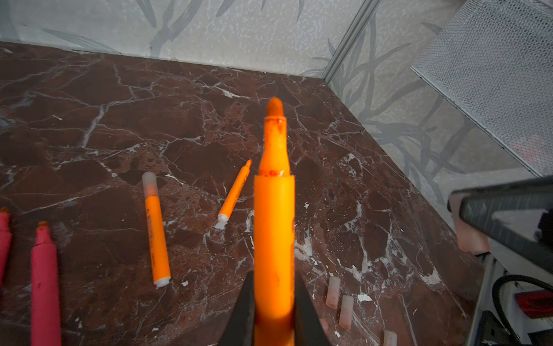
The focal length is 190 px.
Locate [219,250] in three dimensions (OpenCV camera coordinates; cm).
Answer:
(-7.2, 9.5, 25.2)

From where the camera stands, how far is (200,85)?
1.383 feet

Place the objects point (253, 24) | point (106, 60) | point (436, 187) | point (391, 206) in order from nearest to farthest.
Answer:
point (106, 60) → point (391, 206) → point (253, 24) → point (436, 187)

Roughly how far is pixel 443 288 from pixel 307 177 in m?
0.334

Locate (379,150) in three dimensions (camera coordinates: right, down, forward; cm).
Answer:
(32.3, -6.2, 60.2)

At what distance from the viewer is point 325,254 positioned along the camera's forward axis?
314mm

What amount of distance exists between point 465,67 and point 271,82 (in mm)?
470

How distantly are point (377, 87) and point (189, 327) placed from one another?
770 millimetres

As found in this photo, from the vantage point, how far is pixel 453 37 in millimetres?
458

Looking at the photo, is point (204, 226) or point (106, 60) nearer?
point (204, 226)

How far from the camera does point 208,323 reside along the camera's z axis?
0.680 ft

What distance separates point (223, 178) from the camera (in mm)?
316

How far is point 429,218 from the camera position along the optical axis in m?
0.502

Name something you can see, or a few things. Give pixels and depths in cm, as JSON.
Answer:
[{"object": "orange pen", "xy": [273, 209], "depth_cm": 6.4}]

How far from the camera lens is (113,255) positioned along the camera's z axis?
0.676ft

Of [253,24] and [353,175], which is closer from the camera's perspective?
[353,175]

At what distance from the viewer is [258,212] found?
0.066 m

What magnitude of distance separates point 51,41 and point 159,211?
374 millimetres
